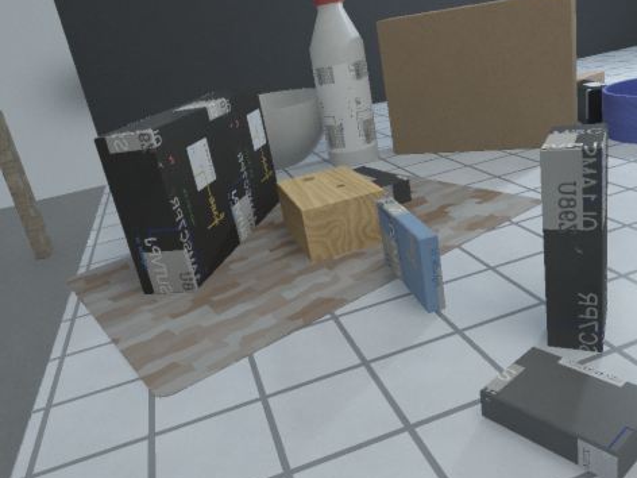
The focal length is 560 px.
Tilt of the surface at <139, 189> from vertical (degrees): 0°
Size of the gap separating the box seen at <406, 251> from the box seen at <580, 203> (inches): 2 inches
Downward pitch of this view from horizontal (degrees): 21°
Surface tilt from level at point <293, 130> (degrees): 73°
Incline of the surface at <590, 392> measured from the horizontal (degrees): 0°
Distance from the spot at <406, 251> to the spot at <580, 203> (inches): 4 inches
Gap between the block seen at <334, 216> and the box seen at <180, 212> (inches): 1 inch
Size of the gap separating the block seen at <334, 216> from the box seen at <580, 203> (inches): 5 inches
